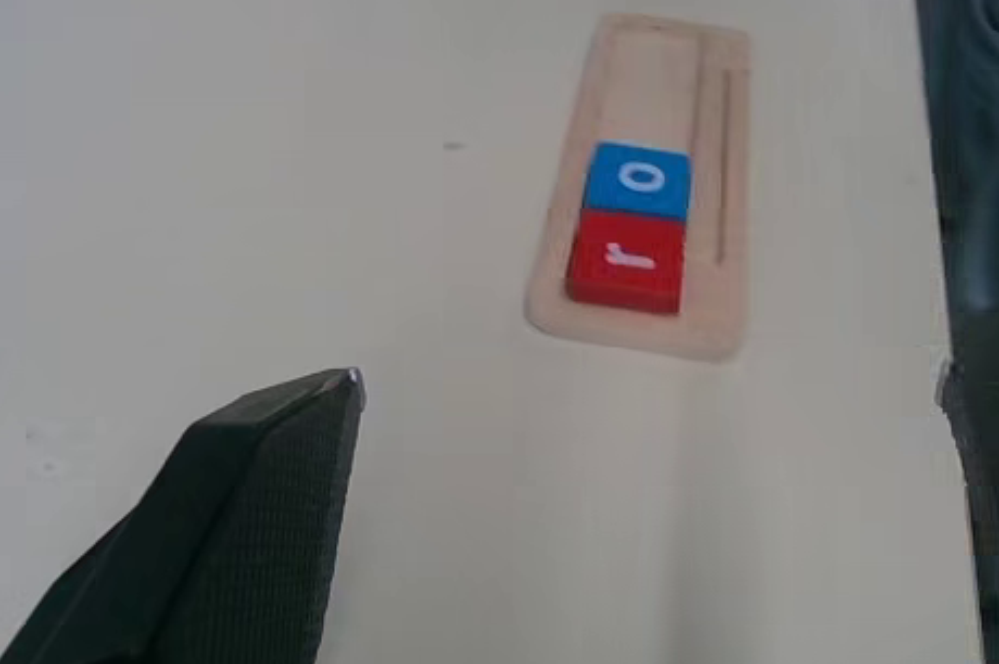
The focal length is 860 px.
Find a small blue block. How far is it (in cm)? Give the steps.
Location: (637, 181)
Endpoints: (590, 174), (689, 187)
Size in the image = sqrt((689 - 590)^2 + (187 - 174)^2) = 100 px
Physical size ≈ 2.9 cm
Distance = focal length * physical size / size in the image = 860 * 2.9 / 100 = 24.9 cm
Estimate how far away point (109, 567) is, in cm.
6.3
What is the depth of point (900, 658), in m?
0.168
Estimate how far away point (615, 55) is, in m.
0.298
